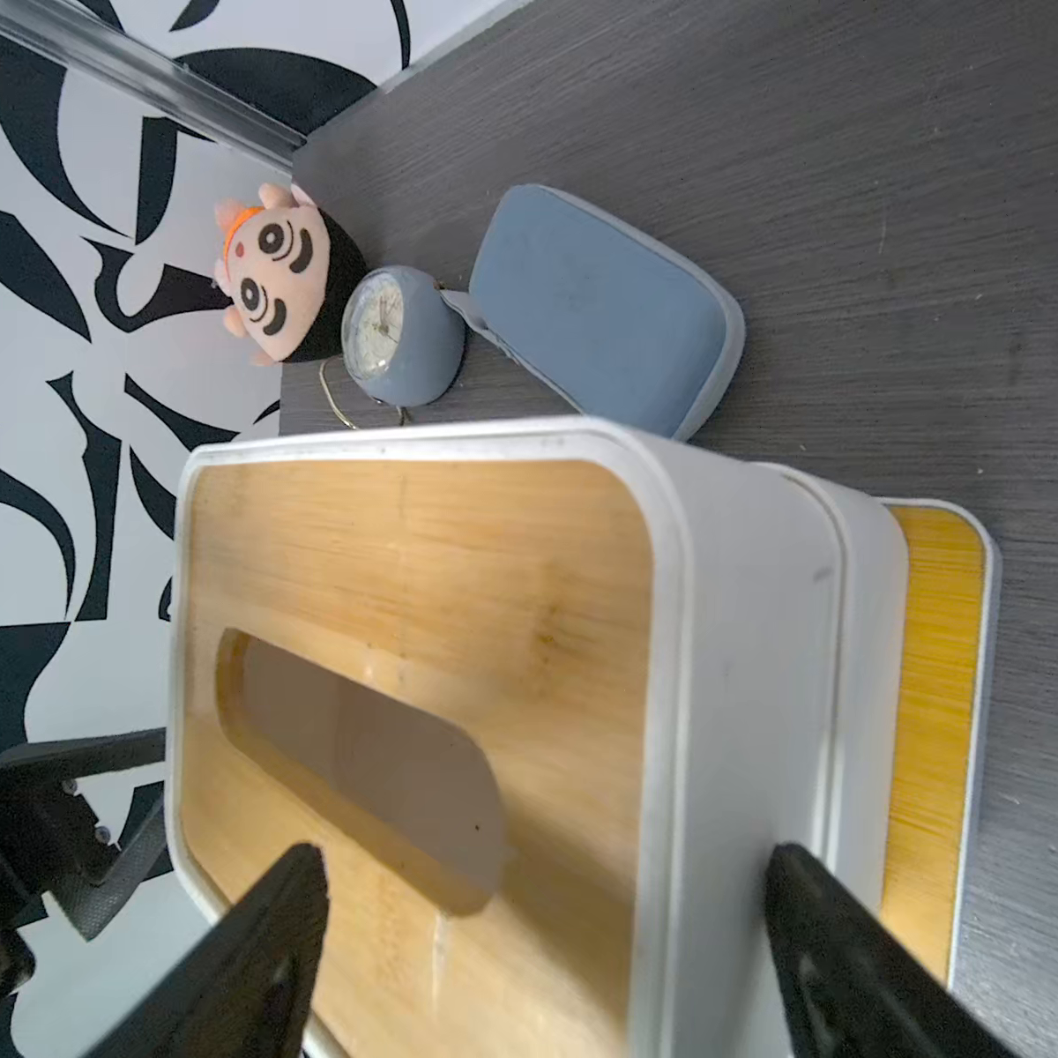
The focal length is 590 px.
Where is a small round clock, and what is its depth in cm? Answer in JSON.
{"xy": [399, 333], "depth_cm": 38.6}
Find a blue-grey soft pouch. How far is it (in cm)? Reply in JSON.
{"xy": [594, 310], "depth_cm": 29.8}
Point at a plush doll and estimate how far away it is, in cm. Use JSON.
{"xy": [277, 265], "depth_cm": 43.5}
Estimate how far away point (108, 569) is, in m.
0.55
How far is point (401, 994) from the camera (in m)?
0.11
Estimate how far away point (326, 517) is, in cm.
12.7
